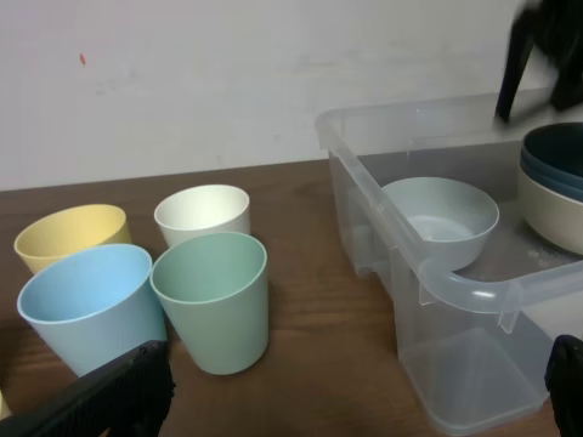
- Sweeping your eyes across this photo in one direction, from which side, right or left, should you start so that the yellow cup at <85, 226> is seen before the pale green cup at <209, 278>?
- left
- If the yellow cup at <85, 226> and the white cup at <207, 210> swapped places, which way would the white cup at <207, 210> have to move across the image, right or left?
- left
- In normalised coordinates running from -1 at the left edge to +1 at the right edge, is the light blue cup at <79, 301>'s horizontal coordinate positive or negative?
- negative
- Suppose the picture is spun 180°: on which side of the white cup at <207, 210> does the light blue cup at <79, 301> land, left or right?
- right
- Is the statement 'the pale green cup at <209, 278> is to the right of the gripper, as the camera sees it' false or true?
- false
